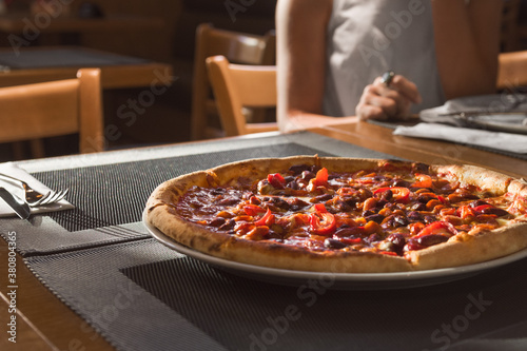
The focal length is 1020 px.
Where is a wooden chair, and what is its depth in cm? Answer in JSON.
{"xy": [235, 55], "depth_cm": 356.5}
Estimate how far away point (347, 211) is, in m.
1.717
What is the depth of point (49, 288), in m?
1.538
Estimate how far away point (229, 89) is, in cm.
281.4
